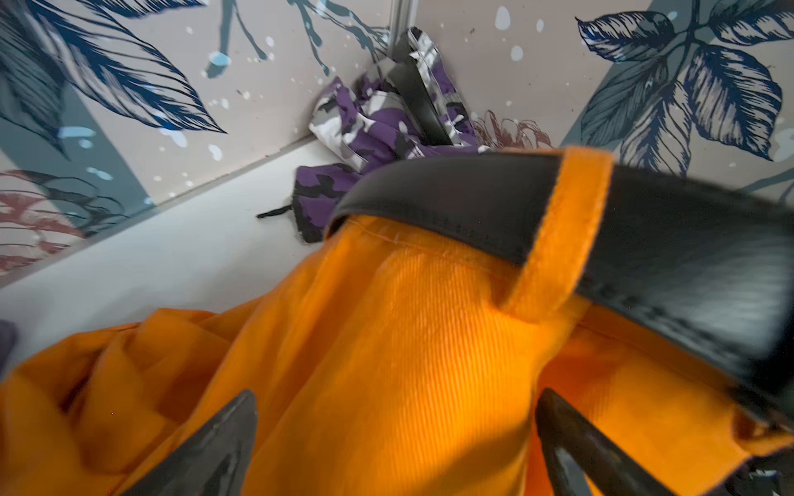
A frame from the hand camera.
### Give the two-axis move, ignoring depth, that centers the gripper on the orange fabric trousers near column 395, row 357. I need it in inches. Digits only. Positive means right and up.
(+0.0, +0.8)

### the depth at the orange fabric trousers near column 395, row 357? I need it in inches. Digits only.
3.4

